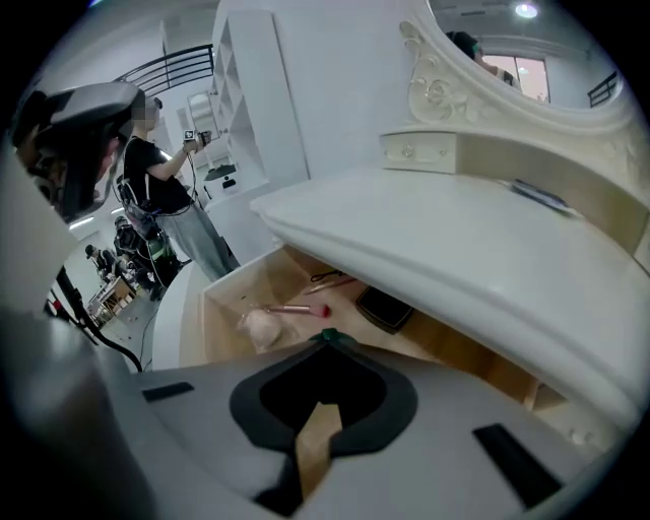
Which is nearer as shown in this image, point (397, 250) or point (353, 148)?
point (397, 250)

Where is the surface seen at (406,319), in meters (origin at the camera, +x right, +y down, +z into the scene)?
(0.093, 0.065, 0.160)

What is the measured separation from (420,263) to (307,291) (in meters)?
0.19

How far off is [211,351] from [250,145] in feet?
5.23

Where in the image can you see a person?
(167,193)

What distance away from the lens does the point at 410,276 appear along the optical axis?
0.219 feet

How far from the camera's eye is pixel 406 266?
0.226ft

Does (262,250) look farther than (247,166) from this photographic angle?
No

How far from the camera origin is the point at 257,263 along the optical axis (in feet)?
0.69

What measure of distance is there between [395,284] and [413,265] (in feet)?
0.04

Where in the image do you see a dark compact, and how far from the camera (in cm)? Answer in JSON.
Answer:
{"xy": [384, 308], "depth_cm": 17.4}

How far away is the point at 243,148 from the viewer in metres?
1.06

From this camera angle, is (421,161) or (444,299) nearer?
(444,299)

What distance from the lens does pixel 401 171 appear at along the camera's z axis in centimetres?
28.2

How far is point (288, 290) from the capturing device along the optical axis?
24.8 centimetres

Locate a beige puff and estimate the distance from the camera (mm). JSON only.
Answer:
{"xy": [259, 326], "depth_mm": 174}

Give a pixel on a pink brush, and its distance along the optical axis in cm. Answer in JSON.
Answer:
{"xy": [294, 308], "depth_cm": 21.4}

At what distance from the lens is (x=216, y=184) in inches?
58.35

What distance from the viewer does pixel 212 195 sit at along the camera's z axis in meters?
1.58

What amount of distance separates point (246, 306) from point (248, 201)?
2.318 ft

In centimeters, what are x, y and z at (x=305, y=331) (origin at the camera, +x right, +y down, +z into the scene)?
(-2.7, 8.9, 18.9)
